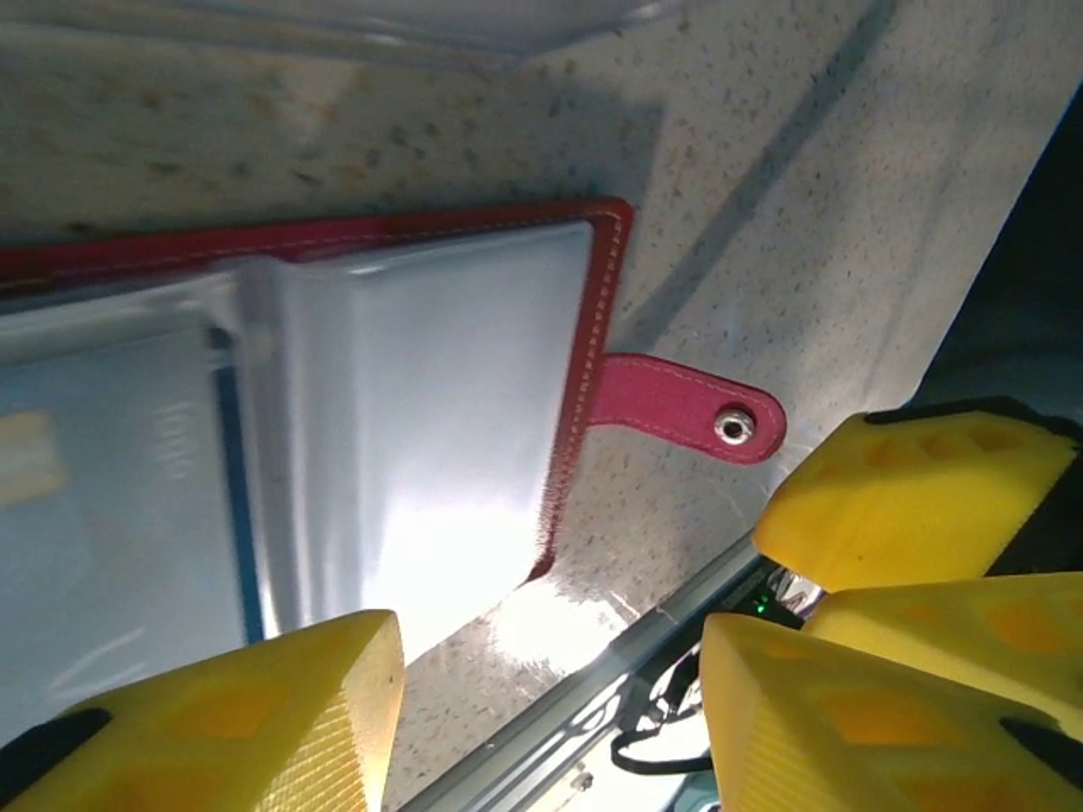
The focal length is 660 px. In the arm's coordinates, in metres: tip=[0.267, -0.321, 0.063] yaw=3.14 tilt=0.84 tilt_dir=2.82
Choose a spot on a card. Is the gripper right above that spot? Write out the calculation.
Card: at (102, 508)
Where the gripper would land: (376, 493)
Error right in the image ~ -0.035 m
Error up in the image ~ 0.024 m, ignoring height (the point only appears below the landing spot because of the viewpoint)
Image right, in the arm's axes = (cos(yaw), sin(yaw)) = (cos(3.14), sin(3.14)) = (-1.000, 0.002)
Image up, in the arm's axes = (-sin(yaw), cos(yaw)) = (-0.002, -1.000)
Move = error right * image right + error up * image up = -0.035 * (-1.000, 0.002) + 0.024 * (-0.002, -1.000) = (0.035, -0.024) m
Target = tip + move = (0.267, -0.321) + (0.035, -0.024) = (0.302, -0.345) m
Length of the move = sqrt(0.035**2 + (-0.024)**2) = 0.042 m
Lined up (within 0.02 m)? 0.042 >= 0.02, so no
